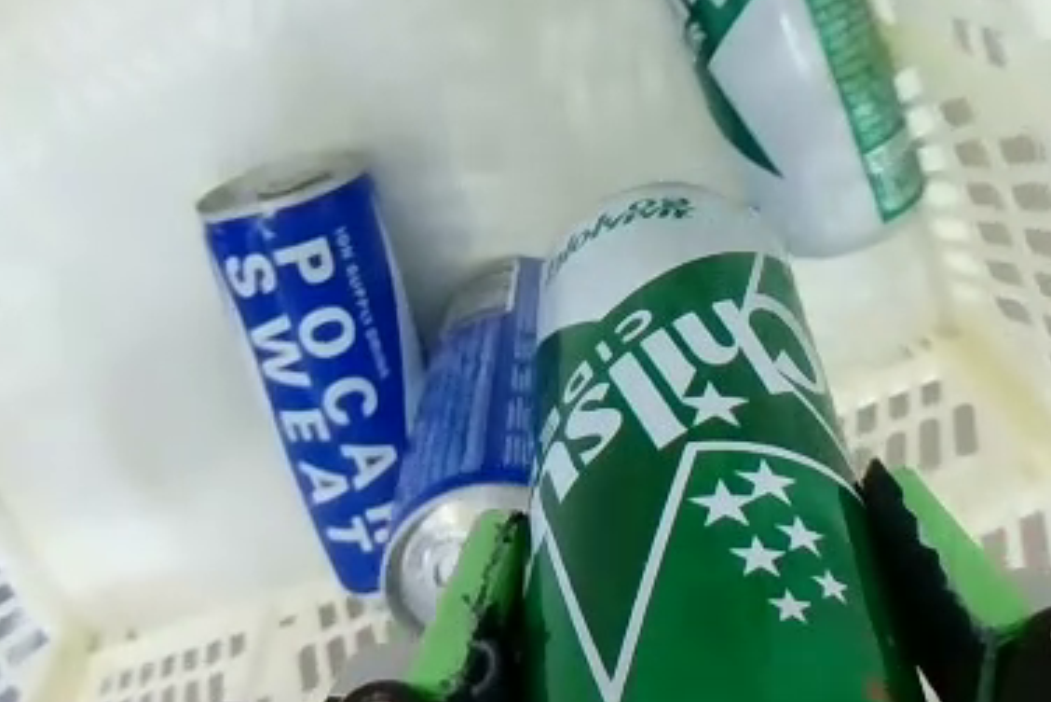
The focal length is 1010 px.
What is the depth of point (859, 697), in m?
0.10
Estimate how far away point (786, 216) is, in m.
0.27
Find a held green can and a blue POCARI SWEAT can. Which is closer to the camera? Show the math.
Held green can: at (694, 513), depth ≈ 11.7 cm
Blue POCARI SWEAT can: at (311, 359), depth ≈ 27.0 cm
Depths: 11.7 < 27.0
Answer: held green can
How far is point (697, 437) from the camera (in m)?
0.13
